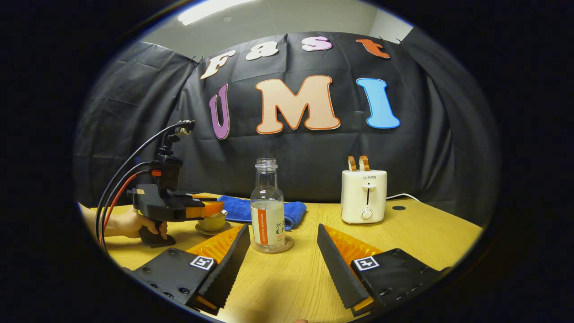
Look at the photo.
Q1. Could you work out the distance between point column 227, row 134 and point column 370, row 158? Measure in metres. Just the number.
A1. 0.702

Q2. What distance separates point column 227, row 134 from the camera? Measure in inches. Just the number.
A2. 27.3

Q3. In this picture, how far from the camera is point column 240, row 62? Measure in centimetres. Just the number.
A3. 69.0

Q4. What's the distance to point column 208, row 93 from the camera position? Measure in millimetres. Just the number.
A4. 735

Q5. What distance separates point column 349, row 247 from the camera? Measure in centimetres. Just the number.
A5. 9.2

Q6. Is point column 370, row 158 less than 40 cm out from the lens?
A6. no

